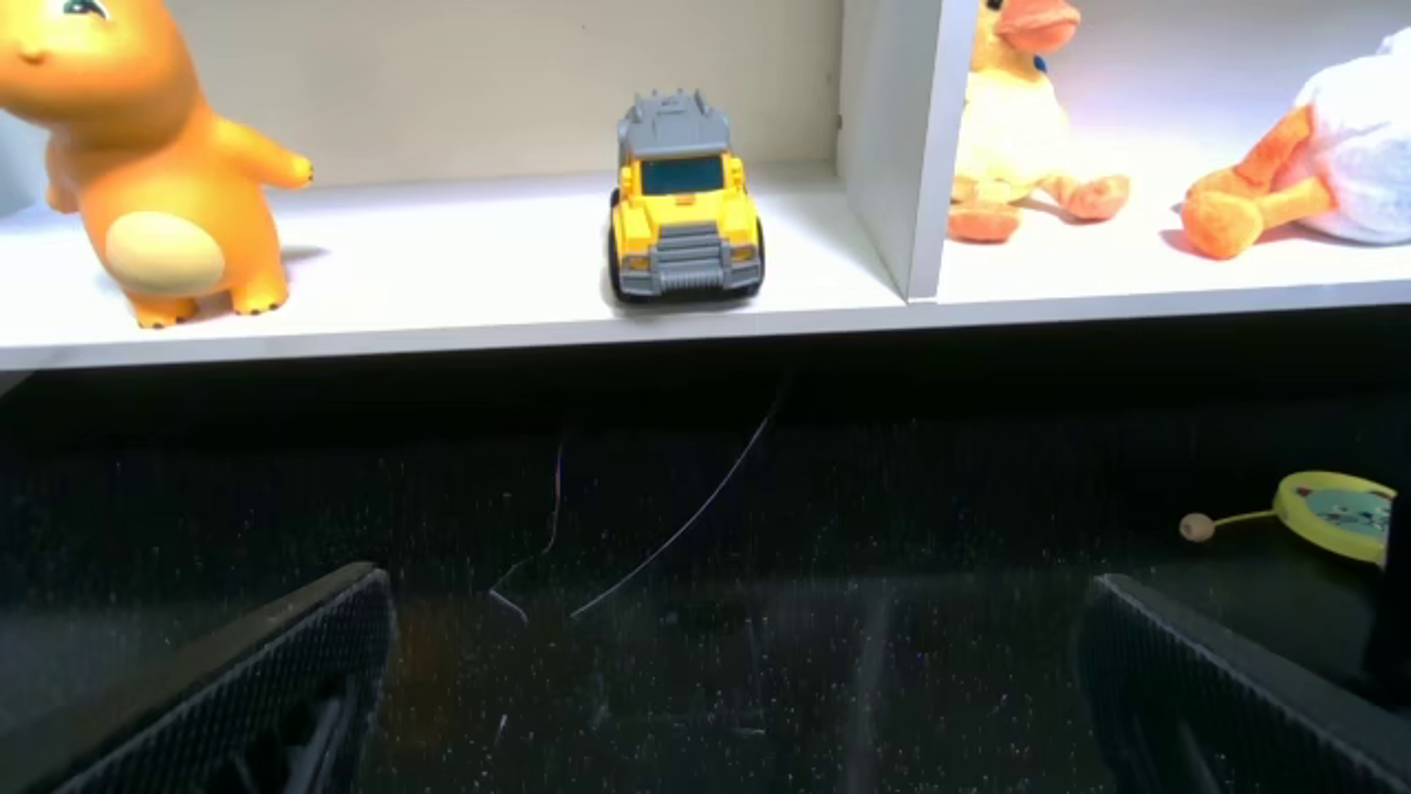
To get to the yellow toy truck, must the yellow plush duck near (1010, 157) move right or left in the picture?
left
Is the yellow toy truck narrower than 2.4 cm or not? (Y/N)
N
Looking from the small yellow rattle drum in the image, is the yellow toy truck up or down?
up
